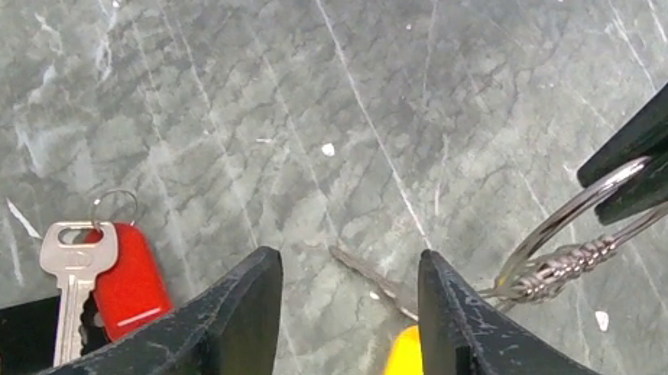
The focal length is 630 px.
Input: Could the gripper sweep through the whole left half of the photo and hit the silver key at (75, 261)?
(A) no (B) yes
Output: B
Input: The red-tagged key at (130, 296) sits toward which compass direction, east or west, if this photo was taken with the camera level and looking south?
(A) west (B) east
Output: B
